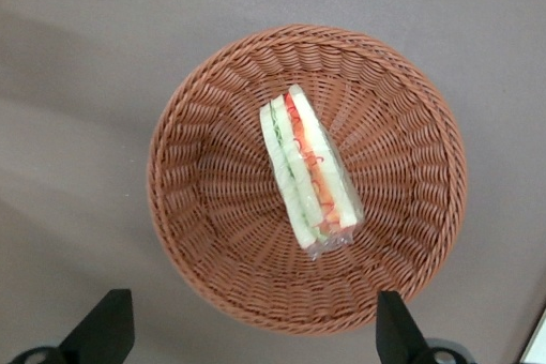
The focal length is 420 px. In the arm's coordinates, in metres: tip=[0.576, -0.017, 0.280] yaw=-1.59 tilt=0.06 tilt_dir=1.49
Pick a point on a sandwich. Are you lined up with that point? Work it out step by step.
Sandwich: at (311, 169)
Spot straight below the gripper: (285, 195)
Error right in the picture ≈ 0.021 m
Error up in the picture ≈ 0.019 m
Picture right, in the arm's axes = (cos(yaw), sin(yaw)) = (cos(-1.59), sin(-1.59)) = (-0.019, -1.000)
Picture up, in the arm's axes = (-sin(yaw), cos(yaw)) = (1.000, -0.019)
Move = error right × picture right + error up × picture up = 0.021 × (-0.019, -1.000) + 0.019 × (1.000, -0.019) = (0.019, -0.021) m
Goal = tip + move = (0.576, -0.017) + (0.019, -0.021) = (0.595, -0.038) m
Length of the move = √(0.019² + (-0.021)²) = 0.028 m
Lined up (within 0.02 m)? 0.028 ≥ 0.02, so no
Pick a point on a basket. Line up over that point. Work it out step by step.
Basket: at (191, 223)
Spot straight below the gripper: (285, 195)
Error right in the picture ≈ -0.101 m
Error up in the picture ≈ -0.048 m
Picture right, in the arm's axes = (cos(yaw), sin(yaw)) = (cos(-1.59), sin(-1.59)) = (-0.019, -1.000)
Picture up, in the arm's axes = (-sin(yaw), cos(yaw)) = (1.000, -0.019)
Move = error right × picture right + error up × picture up = -0.101 × (-0.019, -1.000) + (-0.048) × (1.000, -0.019) = (-0.046, 0.102) m
Goal = tip + move = (0.576, -0.017) + (-0.046, 0.102) = (0.530, 0.085) m
Length of the move = √((-0.046)² + 0.102²) = 0.112 m
Lined up already (within 0.02 m)? 0.112 ≥ 0.02, so no
